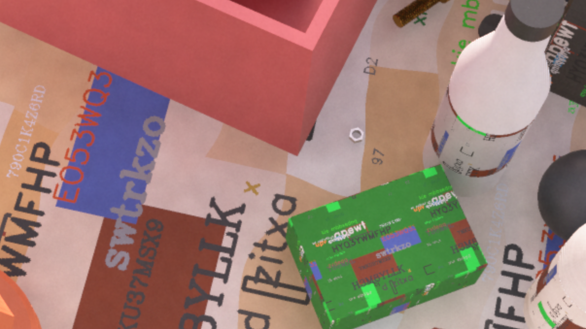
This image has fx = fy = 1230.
the bolt located at column 425, row 2 depth value: 93.9 centimetres
depth to the ball located at column 584, row 191: 83.4 centimetres
distance the ball located at column 584, row 191 to the bolt located at column 425, row 2: 20.0 centimetres
estimated depth of the spot at column 204, row 275: 86.6 centimetres
lens-to-spot at column 6, row 194 distance: 88.0 centimetres
the spot at column 423, row 286 depth: 82.0 centimetres
dist the spot at column 192, row 70 to the spot at column 430, row 275: 21.4 centimetres
